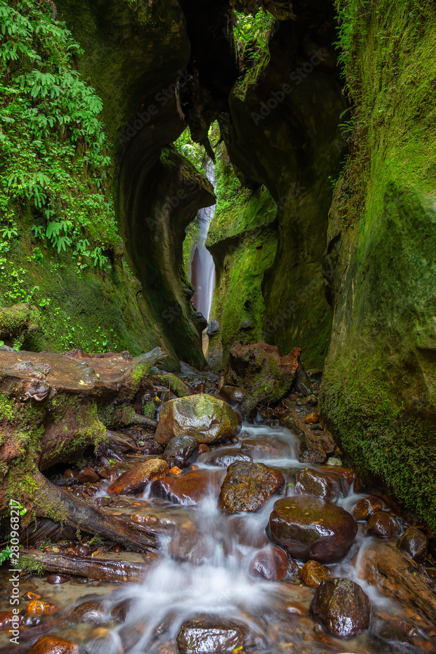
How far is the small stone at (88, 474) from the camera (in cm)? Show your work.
Opposite edges: (77, 476), (98, 476)
Real size ≈ 22.7 cm
Size in pixels = 98 − 77 = 21 px
Focal length ≈ 320 px
Distance from the camera = focal length × real size ÷ size in pixels = 320 × 22.7 ÷ 21 = 345.9 cm
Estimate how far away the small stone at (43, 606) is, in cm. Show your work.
Opposite edges: (25, 609), (58, 608)
Real size ≈ 20.5 cm
Size in pixels = √((58 − 25)² + (609 − 608)²) = 33 px
Distance from the camera = focal length × real size ÷ size in pixels = 320 × 20.5 ÷ 33 = 198.8 cm
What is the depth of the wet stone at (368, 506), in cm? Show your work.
Opposite edges: (353, 517), (378, 499)
Real size ≈ 28.5 cm
Size in pixels = √((378 − 353)² + (517 − 499)²) = 31 px
Distance from the camera = focal length × real size ÷ size in pixels = 320 × 28.5 ÷ 31 = 294.2 cm
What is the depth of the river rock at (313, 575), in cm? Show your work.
Opposite edges: (303, 565), (322, 582)
Real size ≈ 19.3 cm
Size in pixels = √((322 − 303)² + (582 − 565)²) = 25 px
Distance from the camera = focal length × real size ÷ size in pixels = 320 × 19.3 ÷ 25 = 247.0 cm
